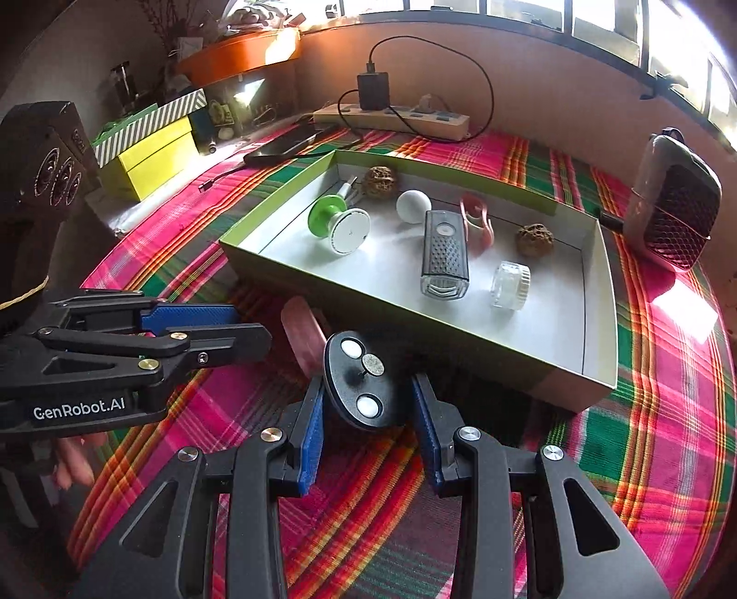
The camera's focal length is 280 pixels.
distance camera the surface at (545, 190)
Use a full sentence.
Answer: Seen from the camera, the surface at (545, 190) lies at a depth of 25.3 centimeters.
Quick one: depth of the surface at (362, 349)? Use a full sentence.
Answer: The scene depth at the surface at (362, 349) is 12.1 centimeters.
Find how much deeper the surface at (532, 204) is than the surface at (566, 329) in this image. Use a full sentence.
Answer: The additional distance from the camera to the surface at (532, 204), beyond the surface at (566, 329), is 3.8 centimeters.
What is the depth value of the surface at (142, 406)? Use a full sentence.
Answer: The surface at (142, 406) sits 6.2 centimeters from the camera.
